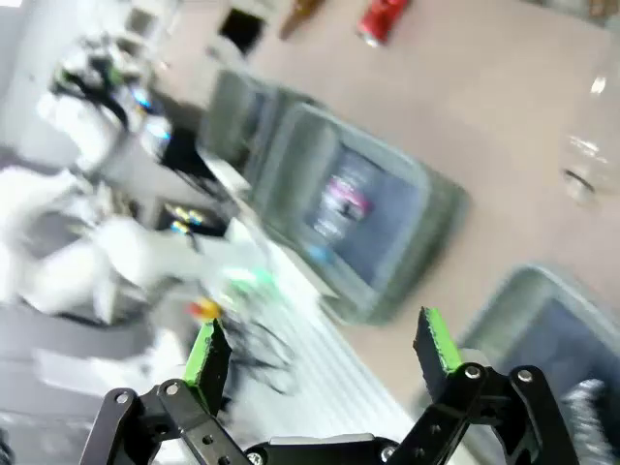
The nearer to the camera, of the red can at (383, 17) and the spot at pixel (562, 263), is the spot at pixel (562, 263).
The z-distance from the camera to the spot at pixel (264, 381) is 34.9 inches.
Taking depth into account, the spot at pixel (34, 51) and the red can at (383, 17) are 214.9 inches apart.
In this image, the depth of the spot at pixel (34, 51) is roughly 132.5 inches.
In this image, the depth of the spot at pixel (377, 358) is roughly 19.5 inches.
Relative to the camera, the spot at pixel (162, 163) sits at a depth of 65.7 inches.
The spot at pixel (28, 377) appears at a camera distance of 81.3 inches.
The distance between the lens and the spot at pixel (230, 338) is 39.8 inches.
